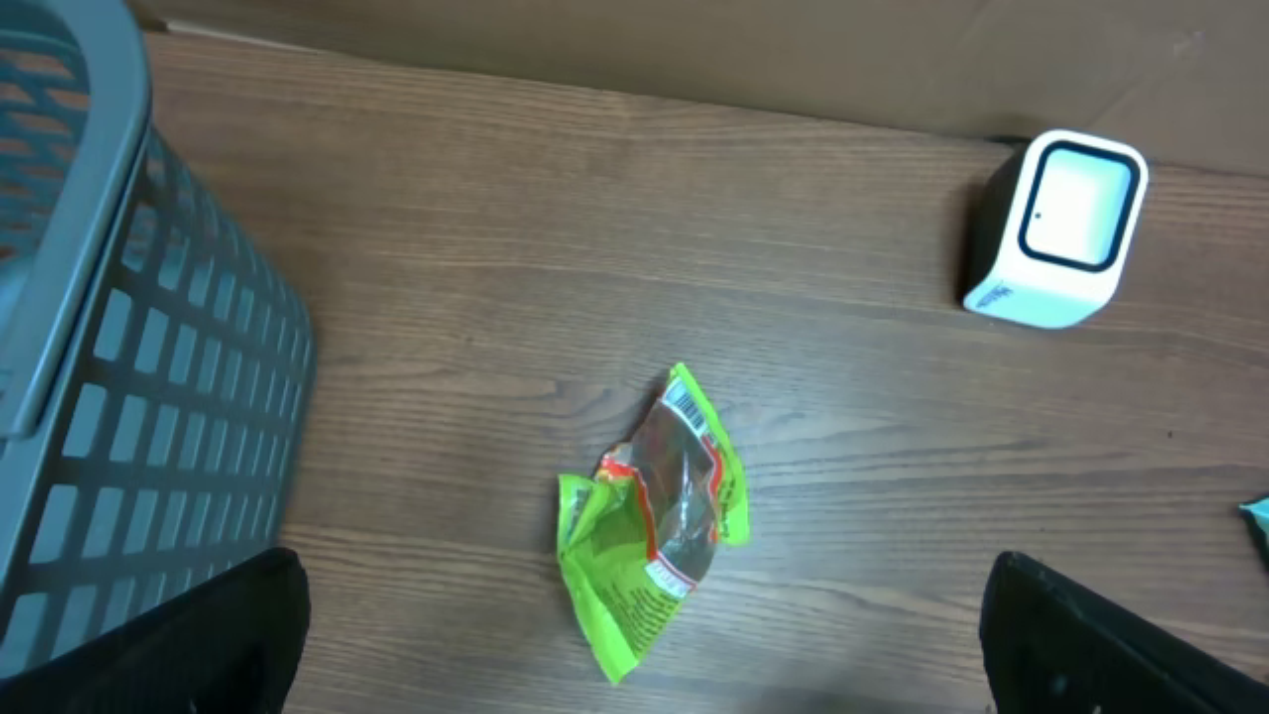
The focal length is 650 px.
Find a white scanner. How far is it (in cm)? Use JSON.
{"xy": [1057, 227], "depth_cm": 45.6}
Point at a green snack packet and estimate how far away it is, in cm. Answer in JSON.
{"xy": [657, 516], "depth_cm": 40.3}
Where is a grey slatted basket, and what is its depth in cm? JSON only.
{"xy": [121, 377], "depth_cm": 25.5}
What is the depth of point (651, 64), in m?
0.520
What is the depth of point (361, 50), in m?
0.540
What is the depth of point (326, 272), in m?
0.495
